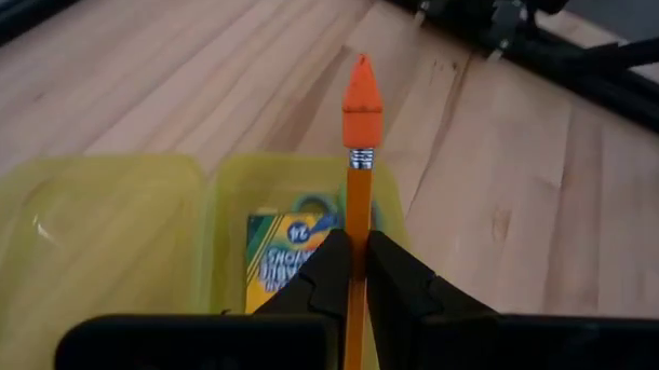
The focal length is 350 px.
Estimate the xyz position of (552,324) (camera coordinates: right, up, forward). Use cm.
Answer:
(2.3, -1.4, 3.6)

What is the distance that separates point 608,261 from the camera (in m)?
0.346

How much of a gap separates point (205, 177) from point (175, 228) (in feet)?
0.143

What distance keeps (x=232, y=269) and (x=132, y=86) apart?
0.707ft

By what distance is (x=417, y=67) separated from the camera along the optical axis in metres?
0.441

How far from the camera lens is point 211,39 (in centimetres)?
39.4

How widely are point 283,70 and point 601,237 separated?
1.253 feet

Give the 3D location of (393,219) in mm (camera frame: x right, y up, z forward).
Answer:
(52, -28, 282)

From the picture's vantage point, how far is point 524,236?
0.340 metres

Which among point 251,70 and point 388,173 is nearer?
point 388,173

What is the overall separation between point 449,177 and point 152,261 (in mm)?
280

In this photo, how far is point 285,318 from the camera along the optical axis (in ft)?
0.119

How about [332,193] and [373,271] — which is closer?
[373,271]

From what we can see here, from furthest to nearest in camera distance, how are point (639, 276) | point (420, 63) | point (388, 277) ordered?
point (420, 63) → point (639, 276) → point (388, 277)

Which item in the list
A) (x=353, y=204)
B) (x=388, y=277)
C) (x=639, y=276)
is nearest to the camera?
(x=388, y=277)

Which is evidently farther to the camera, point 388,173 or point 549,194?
point 549,194

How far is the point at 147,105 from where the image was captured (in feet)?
1.064

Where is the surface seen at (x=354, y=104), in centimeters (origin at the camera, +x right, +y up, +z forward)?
(0.7, 2.1, 9.2)

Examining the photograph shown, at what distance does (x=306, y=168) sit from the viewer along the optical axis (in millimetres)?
287

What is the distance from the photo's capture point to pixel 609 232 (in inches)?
14.41

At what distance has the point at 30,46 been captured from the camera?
1.090 ft

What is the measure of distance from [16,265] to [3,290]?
0.63 inches

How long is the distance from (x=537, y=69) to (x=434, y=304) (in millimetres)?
526
